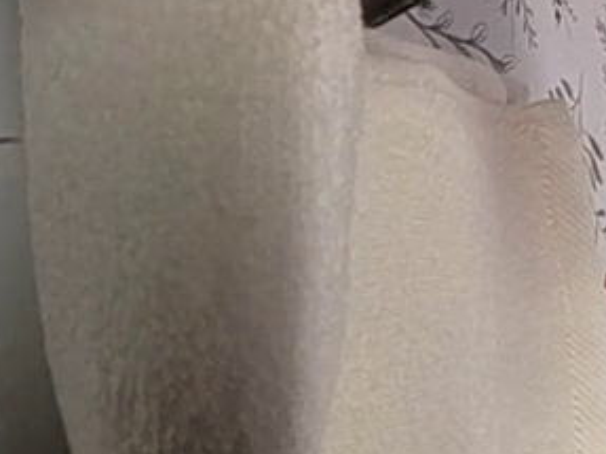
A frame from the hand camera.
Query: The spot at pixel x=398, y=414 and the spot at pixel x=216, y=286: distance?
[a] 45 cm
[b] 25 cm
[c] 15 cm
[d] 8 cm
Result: [d] 8 cm
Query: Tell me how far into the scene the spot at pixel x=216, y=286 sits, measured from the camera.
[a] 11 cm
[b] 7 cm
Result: [b] 7 cm
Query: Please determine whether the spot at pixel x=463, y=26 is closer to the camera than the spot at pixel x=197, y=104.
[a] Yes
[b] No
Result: [b] No
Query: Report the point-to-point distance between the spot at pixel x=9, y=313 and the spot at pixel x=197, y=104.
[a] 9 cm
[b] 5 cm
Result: [b] 5 cm
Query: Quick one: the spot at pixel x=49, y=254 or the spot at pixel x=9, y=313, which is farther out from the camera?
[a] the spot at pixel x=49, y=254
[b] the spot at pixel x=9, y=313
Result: [b] the spot at pixel x=9, y=313
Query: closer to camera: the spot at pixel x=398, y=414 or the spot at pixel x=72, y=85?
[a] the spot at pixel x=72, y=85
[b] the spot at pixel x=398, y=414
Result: [a] the spot at pixel x=72, y=85
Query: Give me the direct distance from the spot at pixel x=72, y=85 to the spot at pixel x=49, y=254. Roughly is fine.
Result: 2 cm.
